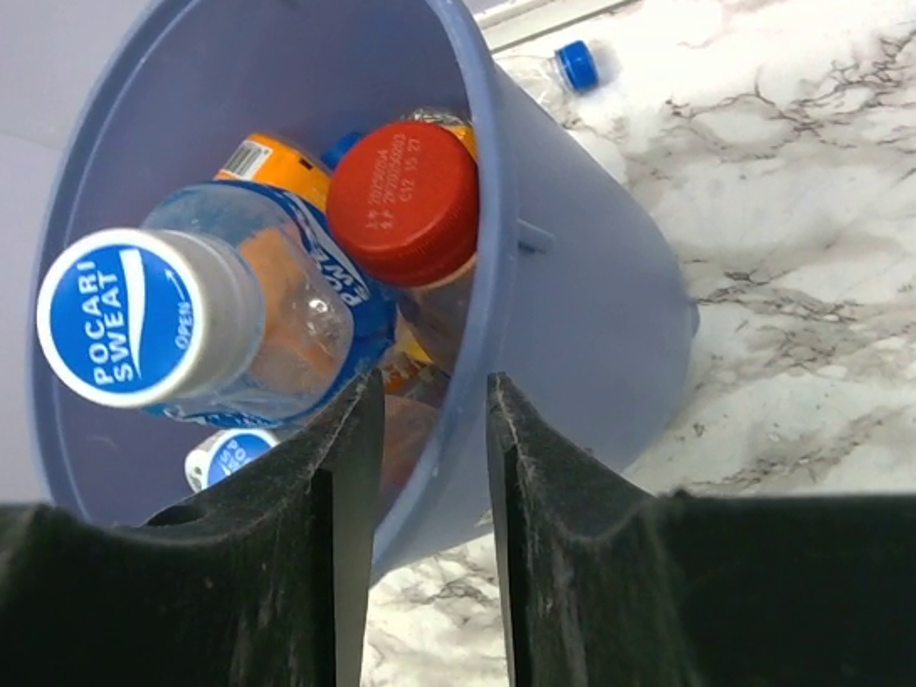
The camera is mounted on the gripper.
To spot the blue-capped bottle at pixel [224, 313] near the beginning of an edge-to-edge sweep of the photo, should the sweep begin at the left or right edge?
left
Should a person facing the camera turn right to look at the blue-capped bottle at pixel [224, 313]?
yes
